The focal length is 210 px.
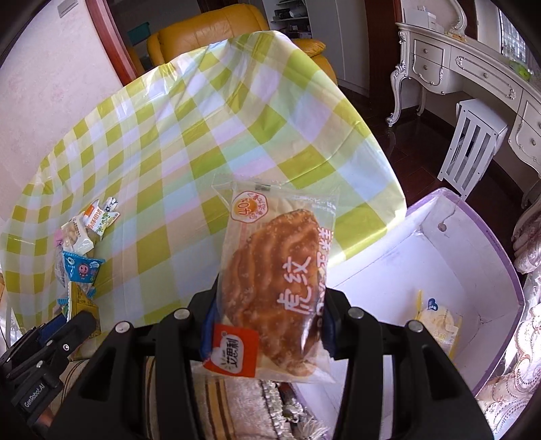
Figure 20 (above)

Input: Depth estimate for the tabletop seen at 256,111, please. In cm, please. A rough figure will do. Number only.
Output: 32
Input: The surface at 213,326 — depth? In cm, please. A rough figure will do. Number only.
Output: 8
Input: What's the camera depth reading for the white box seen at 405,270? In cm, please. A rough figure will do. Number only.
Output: 28
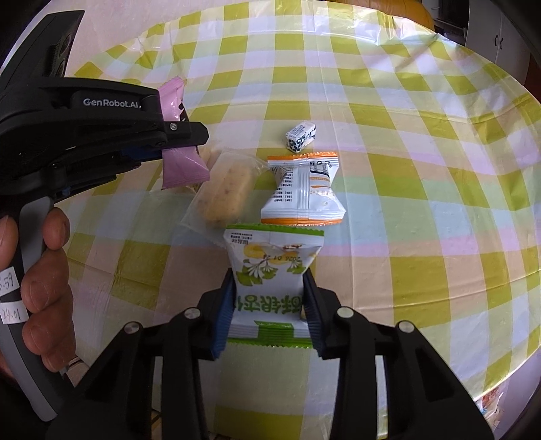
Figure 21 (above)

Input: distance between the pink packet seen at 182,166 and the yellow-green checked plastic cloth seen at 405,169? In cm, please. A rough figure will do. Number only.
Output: 21
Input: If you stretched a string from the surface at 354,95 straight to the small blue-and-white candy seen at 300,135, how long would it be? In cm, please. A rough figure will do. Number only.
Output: 16
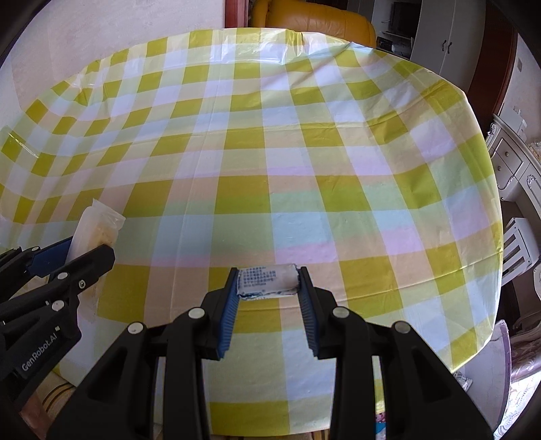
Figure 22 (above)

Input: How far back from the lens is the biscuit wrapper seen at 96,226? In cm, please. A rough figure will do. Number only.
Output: 11
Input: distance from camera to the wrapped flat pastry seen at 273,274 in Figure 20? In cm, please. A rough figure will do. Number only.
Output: 8
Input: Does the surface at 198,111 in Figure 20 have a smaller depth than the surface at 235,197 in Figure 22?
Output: No.
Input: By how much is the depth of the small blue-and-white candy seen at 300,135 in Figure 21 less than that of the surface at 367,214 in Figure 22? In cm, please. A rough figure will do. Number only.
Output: 3
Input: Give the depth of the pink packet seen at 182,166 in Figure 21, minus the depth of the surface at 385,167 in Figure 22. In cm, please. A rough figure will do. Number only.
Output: -11
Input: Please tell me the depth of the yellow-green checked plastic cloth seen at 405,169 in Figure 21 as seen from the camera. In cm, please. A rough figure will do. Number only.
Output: 18
